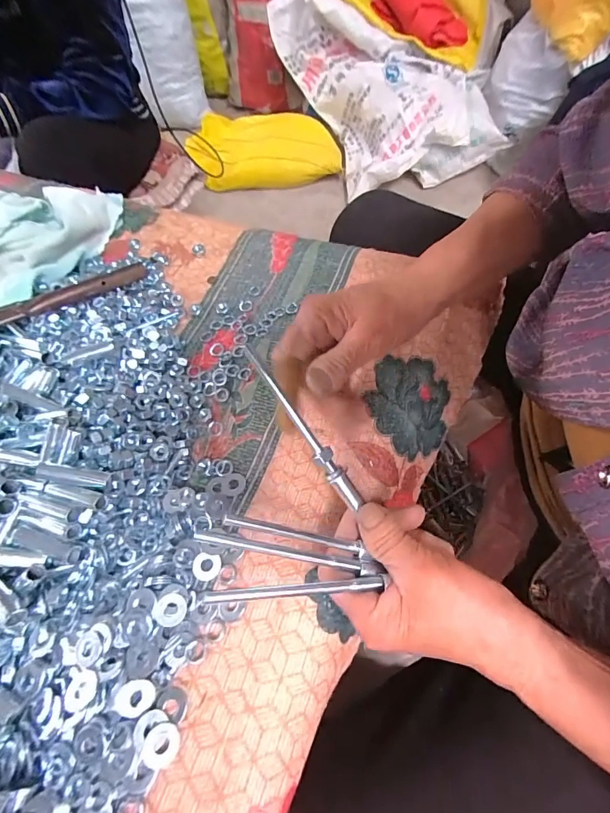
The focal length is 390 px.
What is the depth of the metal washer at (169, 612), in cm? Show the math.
Edges: (152, 610), (187, 610)
Physical size ~ 2.3 cm
Size in the image = 187 - 152 = 35 px
Depth = focal length * physical size / size in the image = 390 * 2.3 / 35 = 25.6 cm
